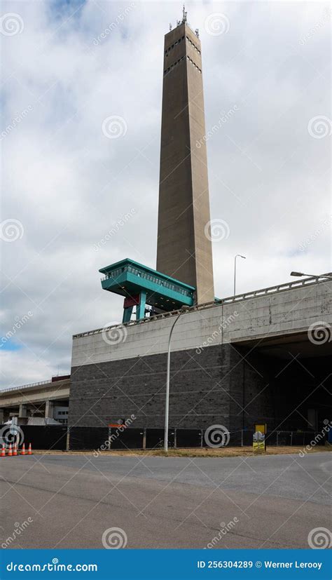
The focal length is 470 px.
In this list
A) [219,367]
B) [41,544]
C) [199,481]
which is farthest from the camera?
[219,367]

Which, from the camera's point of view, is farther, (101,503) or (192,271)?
(192,271)

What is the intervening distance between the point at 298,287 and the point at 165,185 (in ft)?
151

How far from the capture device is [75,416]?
58844 mm

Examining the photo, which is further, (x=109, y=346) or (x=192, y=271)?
(x=192, y=271)

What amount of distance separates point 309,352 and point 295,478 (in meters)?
31.5

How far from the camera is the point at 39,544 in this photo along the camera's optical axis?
6.13 m

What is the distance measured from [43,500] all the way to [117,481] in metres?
4.03

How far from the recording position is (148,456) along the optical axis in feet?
80.5

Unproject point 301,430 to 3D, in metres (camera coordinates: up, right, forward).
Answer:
(-14.77, 14.29, 49.34)

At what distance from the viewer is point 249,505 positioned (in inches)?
389

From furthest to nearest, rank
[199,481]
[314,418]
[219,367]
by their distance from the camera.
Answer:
[314,418] → [219,367] → [199,481]

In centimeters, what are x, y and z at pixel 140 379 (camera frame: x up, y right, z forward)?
(-955, -274, 5025)

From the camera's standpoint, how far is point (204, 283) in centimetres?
7594

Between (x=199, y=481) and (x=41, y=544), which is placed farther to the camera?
(x=199, y=481)

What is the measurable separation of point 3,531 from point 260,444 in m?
25.1

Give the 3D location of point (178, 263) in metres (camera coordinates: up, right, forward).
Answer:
(4.29, 2.09, 75.44)

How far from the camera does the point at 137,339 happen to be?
51.8 metres

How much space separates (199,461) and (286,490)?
1059 cm

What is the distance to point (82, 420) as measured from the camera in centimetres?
5747

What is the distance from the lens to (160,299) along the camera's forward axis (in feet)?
237

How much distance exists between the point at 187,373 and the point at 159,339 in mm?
5537

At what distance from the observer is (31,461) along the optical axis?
806 inches
